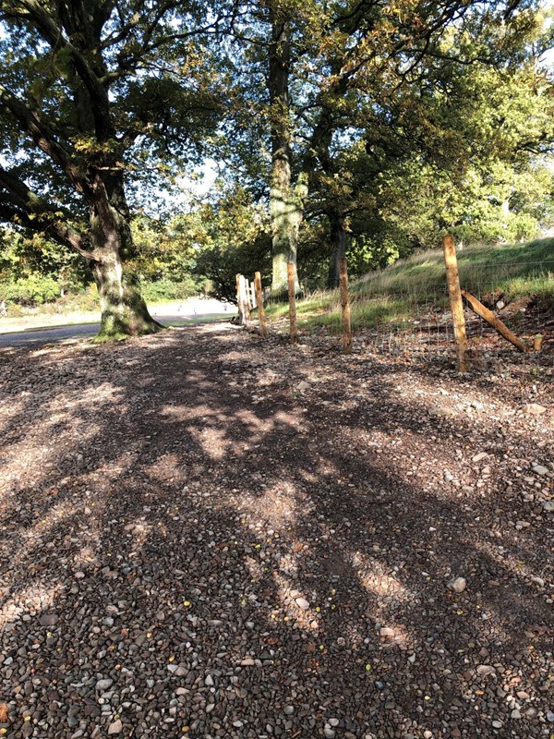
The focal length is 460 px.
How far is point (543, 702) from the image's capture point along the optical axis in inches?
82.3

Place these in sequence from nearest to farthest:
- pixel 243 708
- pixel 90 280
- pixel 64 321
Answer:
1. pixel 243 708
2. pixel 90 280
3. pixel 64 321

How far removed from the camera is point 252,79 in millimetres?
18047

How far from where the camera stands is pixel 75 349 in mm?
11547

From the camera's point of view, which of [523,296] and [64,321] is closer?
[523,296]

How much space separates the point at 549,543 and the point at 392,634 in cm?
129

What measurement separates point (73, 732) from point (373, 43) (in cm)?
1161

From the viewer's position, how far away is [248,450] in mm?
4621

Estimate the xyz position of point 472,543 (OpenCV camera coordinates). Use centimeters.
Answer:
(132, 117, 310)

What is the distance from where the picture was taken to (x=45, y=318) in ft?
116

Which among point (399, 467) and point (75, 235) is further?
point (75, 235)

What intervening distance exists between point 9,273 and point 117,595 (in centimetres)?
1404

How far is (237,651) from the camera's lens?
8.09 ft

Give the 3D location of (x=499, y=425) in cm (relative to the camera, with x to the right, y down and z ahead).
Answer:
(222, 56, 458)

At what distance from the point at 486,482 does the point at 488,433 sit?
0.85m

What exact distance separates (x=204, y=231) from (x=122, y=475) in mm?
9432

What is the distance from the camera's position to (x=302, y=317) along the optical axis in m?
12.2

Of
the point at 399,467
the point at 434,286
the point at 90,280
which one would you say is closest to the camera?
the point at 399,467

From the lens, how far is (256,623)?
2.64 metres

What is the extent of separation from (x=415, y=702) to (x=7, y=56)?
1426 cm

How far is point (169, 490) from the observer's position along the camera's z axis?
3.99 metres

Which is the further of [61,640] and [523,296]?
[523,296]

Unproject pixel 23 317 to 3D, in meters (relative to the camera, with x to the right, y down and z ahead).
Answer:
(-20.01, -4.12, 36.25)
